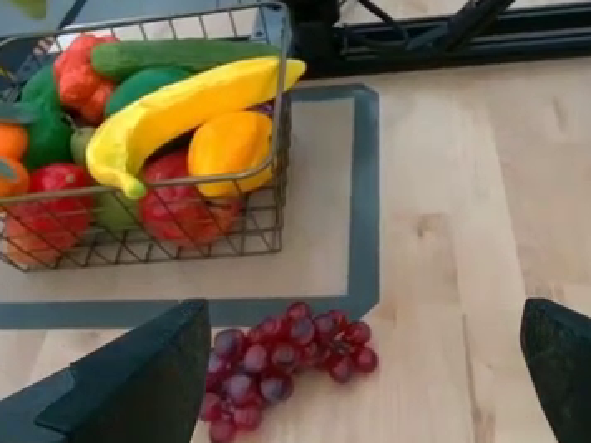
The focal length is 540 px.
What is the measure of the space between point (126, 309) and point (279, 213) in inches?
5.85

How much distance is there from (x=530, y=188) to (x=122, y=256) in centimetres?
35.6

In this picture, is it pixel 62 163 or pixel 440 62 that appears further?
pixel 440 62

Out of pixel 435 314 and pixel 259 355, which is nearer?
pixel 259 355

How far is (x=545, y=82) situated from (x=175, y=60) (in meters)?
0.36

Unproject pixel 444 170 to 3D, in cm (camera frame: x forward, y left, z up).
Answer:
(47.6, -13.3, 4.6)

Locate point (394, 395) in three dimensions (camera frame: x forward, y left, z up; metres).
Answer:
(0.353, -0.066, -0.116)

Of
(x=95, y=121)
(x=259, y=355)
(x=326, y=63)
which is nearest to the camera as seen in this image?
(x=259, y=355)

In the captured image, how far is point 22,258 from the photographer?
463 mm

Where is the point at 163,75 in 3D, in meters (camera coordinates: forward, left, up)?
(0.427, 0.103, 0.114)

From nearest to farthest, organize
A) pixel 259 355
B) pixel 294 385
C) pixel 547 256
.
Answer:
1. pixel 259 355
2. pixel 294 385
3. pixel 547 256

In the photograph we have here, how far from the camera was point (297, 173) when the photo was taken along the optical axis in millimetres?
507

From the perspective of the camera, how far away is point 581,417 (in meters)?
0.08

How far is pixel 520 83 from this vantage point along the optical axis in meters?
0.53

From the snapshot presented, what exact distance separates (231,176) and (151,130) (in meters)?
0.08

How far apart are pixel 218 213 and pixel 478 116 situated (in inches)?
10.55

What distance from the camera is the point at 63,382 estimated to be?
7.2 centimetres

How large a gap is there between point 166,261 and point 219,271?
52 millimetres

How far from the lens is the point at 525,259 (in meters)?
0.40

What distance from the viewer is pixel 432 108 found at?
20.96 inches

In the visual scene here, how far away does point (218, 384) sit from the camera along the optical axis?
351 millimetres

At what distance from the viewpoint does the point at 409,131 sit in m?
0.52

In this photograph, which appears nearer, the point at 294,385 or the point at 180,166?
the point at 294,385
